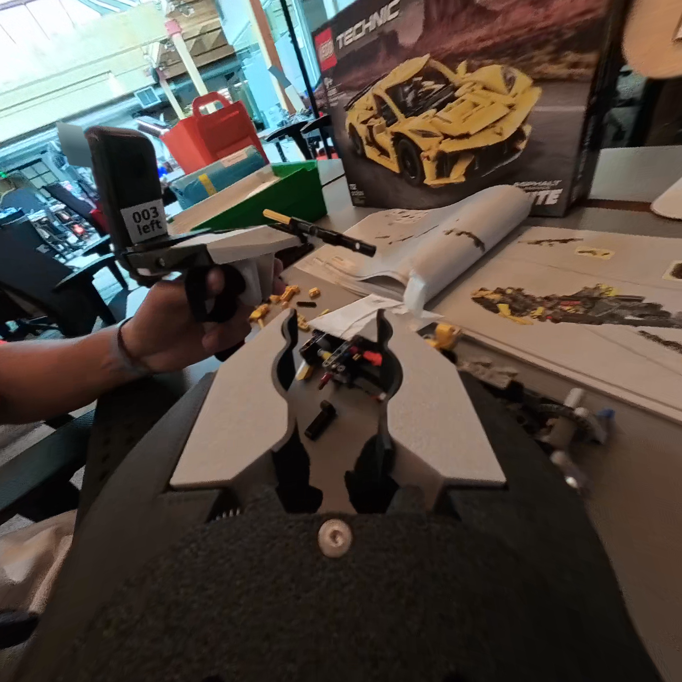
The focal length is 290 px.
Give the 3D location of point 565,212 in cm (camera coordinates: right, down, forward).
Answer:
(26.2, -14.9, 33.3)

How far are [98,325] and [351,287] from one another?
4.339 ft

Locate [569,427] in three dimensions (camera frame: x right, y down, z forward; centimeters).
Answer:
(12.7, 4.9, 16.0)

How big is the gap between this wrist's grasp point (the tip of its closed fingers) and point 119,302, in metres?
1.570

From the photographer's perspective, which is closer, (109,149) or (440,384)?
(440,384)

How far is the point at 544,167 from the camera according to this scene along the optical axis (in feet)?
1.053

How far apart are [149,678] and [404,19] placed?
0.525 m

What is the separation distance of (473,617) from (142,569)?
0.168ft

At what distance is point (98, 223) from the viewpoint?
246.2 cm

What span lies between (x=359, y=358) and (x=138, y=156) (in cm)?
24.1

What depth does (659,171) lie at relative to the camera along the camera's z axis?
34.2 centimetres

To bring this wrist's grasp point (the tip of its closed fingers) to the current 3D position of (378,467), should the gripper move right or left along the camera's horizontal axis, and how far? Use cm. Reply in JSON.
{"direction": "right", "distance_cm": 2.7}

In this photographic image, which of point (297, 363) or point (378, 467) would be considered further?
point (297, 363)

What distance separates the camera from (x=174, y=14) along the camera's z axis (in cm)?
473.3

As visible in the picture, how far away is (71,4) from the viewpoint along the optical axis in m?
3.993

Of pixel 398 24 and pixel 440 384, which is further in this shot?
pixel 398 24

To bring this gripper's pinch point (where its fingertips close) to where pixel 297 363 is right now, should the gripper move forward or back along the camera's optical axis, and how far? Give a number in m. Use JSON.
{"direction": "forward", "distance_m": 0.154}

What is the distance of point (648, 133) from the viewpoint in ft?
4.365

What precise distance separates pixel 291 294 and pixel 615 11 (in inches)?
15.81

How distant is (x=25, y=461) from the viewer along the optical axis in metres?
0.364

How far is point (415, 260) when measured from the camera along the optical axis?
296mm

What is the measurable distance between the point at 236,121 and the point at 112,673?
1.589 meters

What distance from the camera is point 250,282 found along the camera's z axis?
22.1cm

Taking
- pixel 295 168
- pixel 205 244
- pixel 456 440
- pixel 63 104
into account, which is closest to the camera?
pixel 456 440

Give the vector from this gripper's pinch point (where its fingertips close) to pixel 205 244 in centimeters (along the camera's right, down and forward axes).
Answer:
(-9.3, -5.2, 4.6)

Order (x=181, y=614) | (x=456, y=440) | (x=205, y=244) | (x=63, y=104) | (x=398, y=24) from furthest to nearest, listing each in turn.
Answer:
(x=63, y=104)
(x=398, y=24)
(x=205, y=244)
(x=456, y=440)
(x=181, y=614)

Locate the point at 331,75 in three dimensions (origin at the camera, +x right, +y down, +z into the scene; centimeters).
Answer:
(-1.5, -42.0, 45.2)
